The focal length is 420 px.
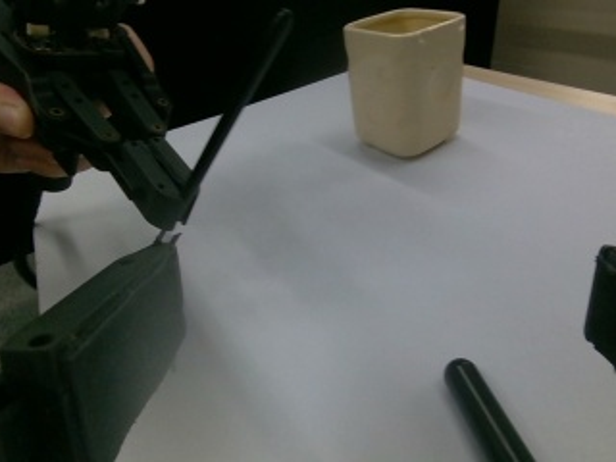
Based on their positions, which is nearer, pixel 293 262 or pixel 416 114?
pixel 293 262

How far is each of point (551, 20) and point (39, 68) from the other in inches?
64.24

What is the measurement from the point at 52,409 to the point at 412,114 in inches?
13.14

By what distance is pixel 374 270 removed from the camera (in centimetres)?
26.8

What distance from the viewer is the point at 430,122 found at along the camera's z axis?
14.00 inches

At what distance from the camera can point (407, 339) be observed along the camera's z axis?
220 millimetres

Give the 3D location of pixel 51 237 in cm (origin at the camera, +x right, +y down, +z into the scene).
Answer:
(-21.6, 0.6, 37.2)

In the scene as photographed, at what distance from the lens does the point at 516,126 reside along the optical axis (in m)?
0.392

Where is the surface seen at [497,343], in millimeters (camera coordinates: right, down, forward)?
(98, 58, 207)

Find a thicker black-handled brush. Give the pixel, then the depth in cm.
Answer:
(487,409), 16.7 cm

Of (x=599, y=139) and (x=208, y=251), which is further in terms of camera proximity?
(x=599, y=139)

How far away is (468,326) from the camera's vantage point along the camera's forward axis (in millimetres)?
219

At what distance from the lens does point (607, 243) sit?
0.247 meters

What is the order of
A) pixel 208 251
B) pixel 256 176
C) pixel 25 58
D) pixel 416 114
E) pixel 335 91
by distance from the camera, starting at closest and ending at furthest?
pixel 25 58 → pixel 208 251 → pixel 416 114 → pixel 256 176 → pixel 335 91

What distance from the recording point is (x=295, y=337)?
0.236m

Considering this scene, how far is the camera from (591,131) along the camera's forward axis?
0.359 metres

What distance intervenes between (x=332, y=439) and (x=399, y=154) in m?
0.255

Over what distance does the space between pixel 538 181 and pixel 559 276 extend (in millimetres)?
106
